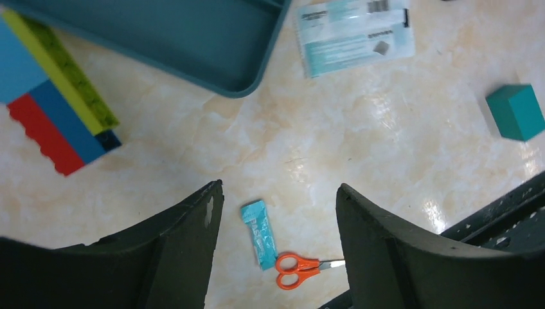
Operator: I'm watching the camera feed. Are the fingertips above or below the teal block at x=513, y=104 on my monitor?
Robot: Below
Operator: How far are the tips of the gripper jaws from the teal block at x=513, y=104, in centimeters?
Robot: About 25.0 cm
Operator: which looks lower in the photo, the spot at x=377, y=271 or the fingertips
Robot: The spot at x=377, y=271
